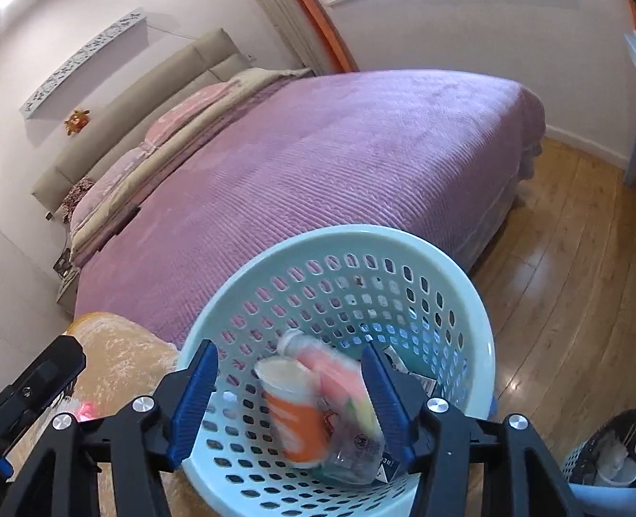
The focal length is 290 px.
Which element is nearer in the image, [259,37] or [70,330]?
[70,330]

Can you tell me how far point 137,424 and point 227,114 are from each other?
1.740 m

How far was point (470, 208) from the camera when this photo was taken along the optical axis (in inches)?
24.99

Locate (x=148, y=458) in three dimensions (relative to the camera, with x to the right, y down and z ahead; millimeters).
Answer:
(-40, 48, 50)

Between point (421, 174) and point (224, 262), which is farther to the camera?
point (224, 262)

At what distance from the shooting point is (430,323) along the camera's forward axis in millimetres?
268

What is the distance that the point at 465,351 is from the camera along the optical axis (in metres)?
0.179

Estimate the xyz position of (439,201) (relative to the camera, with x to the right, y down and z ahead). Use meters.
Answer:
(0.245, -0.115, 0.549)

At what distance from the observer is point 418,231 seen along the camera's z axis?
53.5 cm

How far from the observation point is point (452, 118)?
25.31 inches

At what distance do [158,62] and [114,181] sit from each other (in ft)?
3.713

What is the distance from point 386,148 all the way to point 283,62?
7.028 feet

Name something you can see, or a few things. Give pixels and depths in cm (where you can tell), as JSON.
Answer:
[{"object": "wooden plank floor", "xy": [579, 262]}, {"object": "perforated plastic basket", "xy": [475, 308], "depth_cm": 17.9}]

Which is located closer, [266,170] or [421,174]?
[421,174]

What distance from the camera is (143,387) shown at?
23.5 cm

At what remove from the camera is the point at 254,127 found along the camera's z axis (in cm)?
122.2

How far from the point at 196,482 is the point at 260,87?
6.058 ft

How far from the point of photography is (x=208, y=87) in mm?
1589
